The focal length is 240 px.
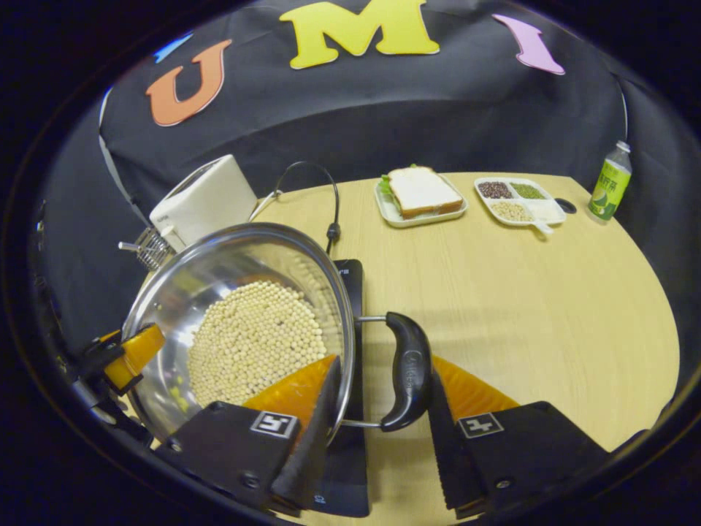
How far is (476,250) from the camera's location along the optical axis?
0.307 m

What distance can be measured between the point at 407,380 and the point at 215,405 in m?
0.094

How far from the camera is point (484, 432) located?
0.050 meters

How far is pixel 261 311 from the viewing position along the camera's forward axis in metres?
0.228

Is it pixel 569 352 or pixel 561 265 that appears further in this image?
pixel 561 265

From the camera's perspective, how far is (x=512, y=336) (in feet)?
0.689

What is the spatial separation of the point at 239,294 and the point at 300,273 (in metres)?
0.095

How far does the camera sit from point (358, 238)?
0.373 metres

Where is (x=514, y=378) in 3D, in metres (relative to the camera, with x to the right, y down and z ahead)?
(0.172, 0.142, 0.177)

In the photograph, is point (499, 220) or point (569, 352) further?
point (499, 220)

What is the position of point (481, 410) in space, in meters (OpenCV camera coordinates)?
(0.052, 0.070, 0.068)

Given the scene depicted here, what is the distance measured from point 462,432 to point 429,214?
0.347 metres

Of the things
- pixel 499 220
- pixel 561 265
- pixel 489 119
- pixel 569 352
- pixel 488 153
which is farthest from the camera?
pixel 488 153

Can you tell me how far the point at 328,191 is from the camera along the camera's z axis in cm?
49.1

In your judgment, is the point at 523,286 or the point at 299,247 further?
the point at 523,286

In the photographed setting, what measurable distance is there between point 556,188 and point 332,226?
0.528 metres

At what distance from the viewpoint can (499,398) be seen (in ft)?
0.239

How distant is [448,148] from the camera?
0.517 m

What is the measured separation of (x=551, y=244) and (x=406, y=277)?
257mm

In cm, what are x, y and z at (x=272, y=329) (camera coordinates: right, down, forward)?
(-7.8, 7.2, 21.3)

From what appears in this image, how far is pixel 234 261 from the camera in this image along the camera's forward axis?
24.4 centimetres

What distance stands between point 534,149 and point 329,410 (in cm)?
81.5

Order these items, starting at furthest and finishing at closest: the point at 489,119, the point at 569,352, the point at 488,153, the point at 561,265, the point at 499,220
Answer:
the point at 488,153 > the point at 489,119 > the point at 499,220 > the point at 561,265 > the point at 569,352
